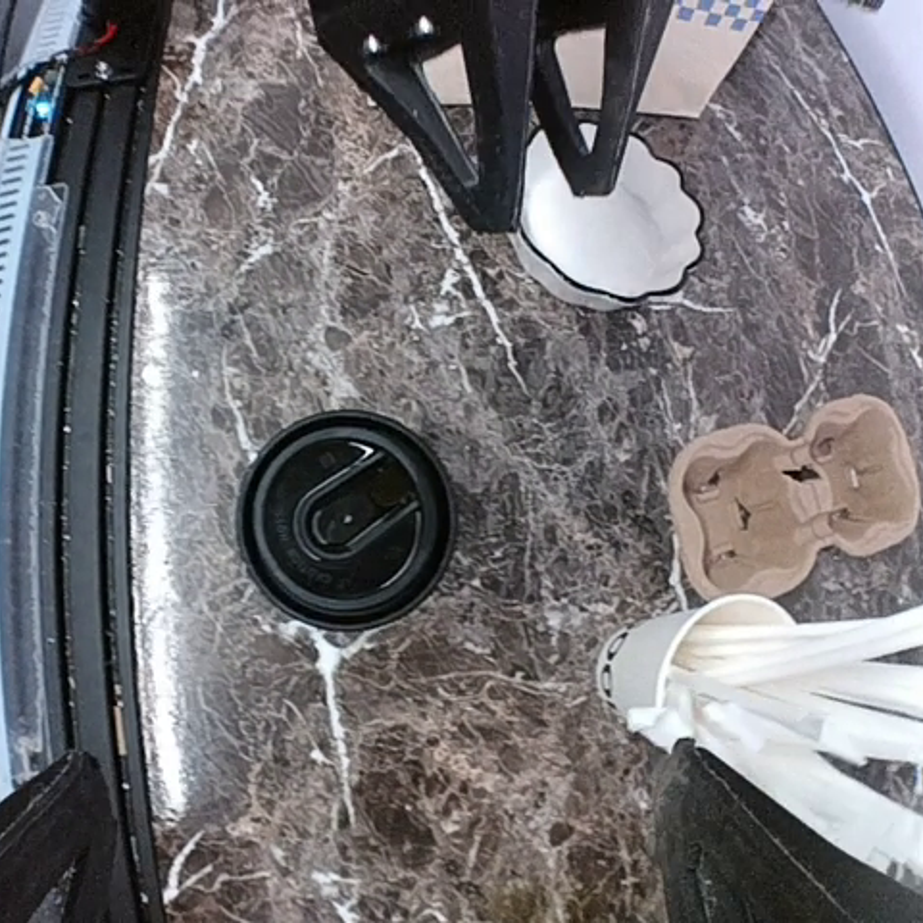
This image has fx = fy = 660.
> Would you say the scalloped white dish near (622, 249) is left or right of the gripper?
Pretty sure it's right.
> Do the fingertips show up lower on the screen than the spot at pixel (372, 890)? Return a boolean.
False.
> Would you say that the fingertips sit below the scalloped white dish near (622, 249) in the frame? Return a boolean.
True.
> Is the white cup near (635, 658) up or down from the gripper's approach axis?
For pointing at the white cup near (635, 658), the required vertical shift in the gripper frame is down.
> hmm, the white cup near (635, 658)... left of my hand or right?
My answer: right.
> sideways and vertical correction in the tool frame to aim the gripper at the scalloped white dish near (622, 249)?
It's 15.9 centimetres to the right and 4.1 centimetres up.
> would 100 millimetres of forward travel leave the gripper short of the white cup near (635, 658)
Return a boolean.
True
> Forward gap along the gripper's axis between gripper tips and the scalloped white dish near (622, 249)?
37.2 centimetres along the approach axis.
